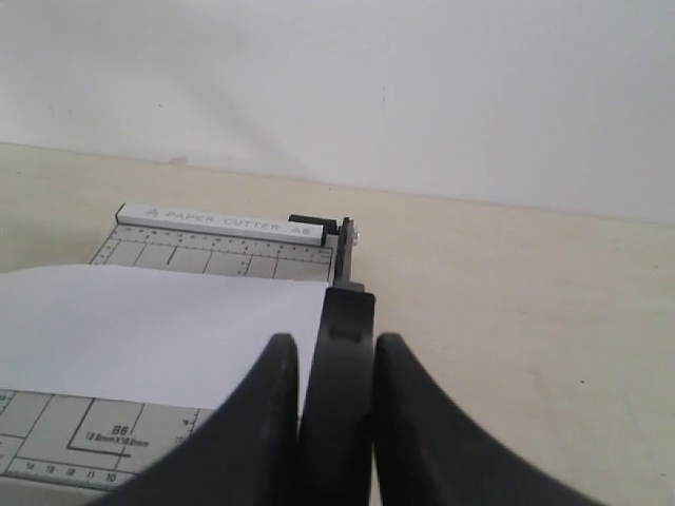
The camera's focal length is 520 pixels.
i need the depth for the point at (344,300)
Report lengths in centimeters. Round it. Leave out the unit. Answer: 18
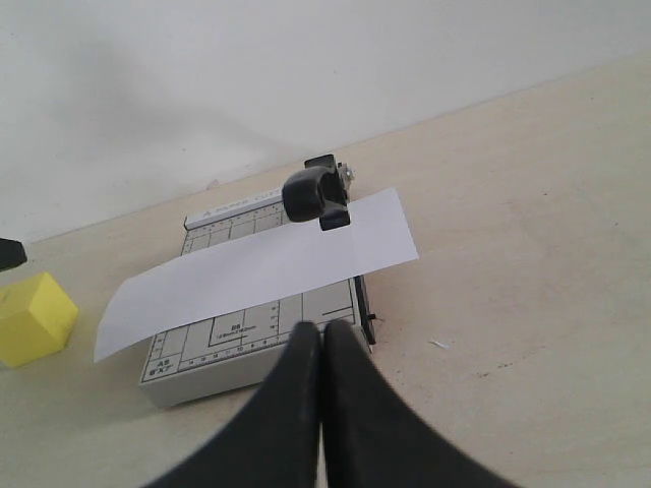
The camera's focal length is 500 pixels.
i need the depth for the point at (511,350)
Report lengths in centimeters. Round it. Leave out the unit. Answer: 35
